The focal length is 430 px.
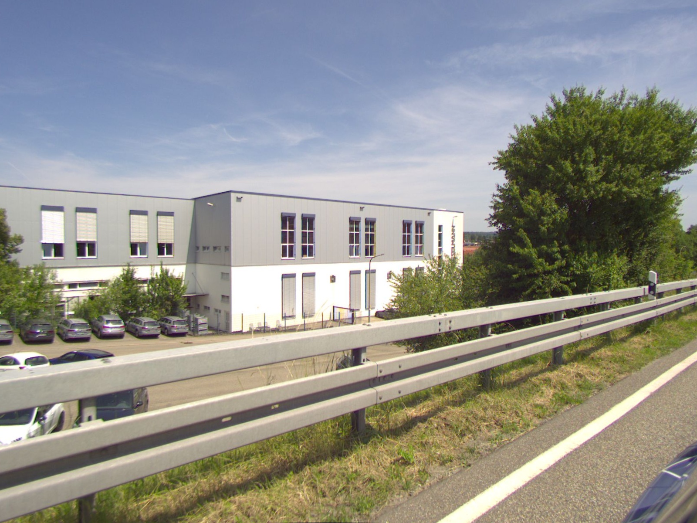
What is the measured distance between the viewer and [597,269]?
60.6 feet

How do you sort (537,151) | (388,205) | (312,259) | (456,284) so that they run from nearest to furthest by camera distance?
(537,151)
(456,284)
(312,259)
(388,205)

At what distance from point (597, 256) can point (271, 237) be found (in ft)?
120

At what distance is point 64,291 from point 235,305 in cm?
1779

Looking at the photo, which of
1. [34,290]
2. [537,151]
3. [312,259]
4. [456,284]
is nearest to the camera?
[537,151]

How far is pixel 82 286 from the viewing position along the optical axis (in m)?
45.5

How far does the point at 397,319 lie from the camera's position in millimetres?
21835

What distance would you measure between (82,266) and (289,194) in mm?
23938

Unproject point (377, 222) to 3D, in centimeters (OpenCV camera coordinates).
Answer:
(411, -538, 6174)

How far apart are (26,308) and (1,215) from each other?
8.21 metres

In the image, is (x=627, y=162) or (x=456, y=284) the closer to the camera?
(x=627, y=162)

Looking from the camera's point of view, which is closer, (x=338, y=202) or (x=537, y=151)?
(x=537, y=151)

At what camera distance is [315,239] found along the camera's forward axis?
5413 centimetres

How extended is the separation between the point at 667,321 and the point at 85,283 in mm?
50697

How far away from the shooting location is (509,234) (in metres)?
21.2

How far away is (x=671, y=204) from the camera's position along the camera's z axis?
874 inches

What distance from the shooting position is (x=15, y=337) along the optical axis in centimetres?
3121

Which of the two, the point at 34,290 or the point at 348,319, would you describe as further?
the point at 348,319

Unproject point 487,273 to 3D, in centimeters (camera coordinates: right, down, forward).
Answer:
(615, 51, 1959)

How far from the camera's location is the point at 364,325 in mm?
53056

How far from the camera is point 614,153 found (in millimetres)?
18640

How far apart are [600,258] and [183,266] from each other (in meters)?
46.0

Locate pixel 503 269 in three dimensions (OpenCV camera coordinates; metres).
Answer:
(7.39, 0.39, 21.09)
